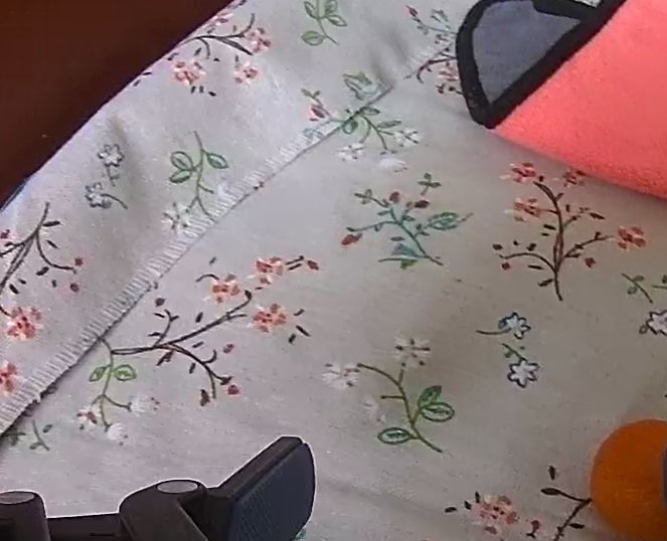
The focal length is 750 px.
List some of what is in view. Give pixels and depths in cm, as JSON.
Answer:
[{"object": "loose orange", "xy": [627, 484], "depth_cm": 16.7}]

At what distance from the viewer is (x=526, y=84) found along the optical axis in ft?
0.805

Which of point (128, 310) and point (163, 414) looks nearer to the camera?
point (163, 414)

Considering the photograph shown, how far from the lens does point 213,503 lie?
11.0 cm

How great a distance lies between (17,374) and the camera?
0.718 feet

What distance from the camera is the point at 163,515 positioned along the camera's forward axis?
9.7 cm

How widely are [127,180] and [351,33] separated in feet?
0.375

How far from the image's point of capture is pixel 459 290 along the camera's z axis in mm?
231

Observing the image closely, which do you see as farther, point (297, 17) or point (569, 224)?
point (297, 17)

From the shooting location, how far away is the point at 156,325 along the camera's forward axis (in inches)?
9.47

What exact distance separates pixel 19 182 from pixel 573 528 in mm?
208

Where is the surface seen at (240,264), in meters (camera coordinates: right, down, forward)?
(-0.031, -0.002, 0.251)

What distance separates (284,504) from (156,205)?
0.152 meters

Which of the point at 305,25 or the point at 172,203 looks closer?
the point at 172,203

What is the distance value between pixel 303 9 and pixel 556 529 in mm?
217

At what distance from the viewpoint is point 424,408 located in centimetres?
20.8

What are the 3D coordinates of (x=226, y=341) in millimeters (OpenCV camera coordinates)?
(-33, 22, 231)

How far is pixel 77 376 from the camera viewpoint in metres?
0.232
